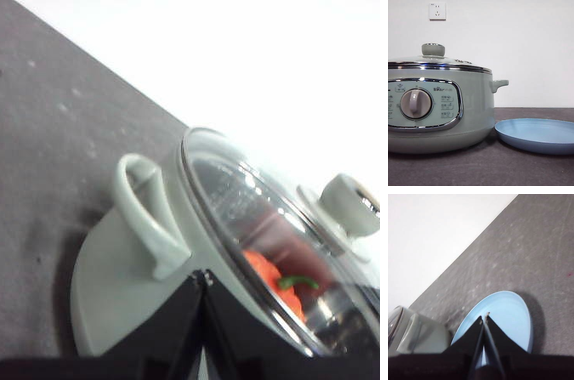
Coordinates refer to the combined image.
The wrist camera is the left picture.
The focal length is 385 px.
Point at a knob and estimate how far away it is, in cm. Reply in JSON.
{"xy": [351, 204], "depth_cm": 25.8}
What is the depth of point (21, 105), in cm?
41.9
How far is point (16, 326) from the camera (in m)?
0.24
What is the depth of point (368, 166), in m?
0.98
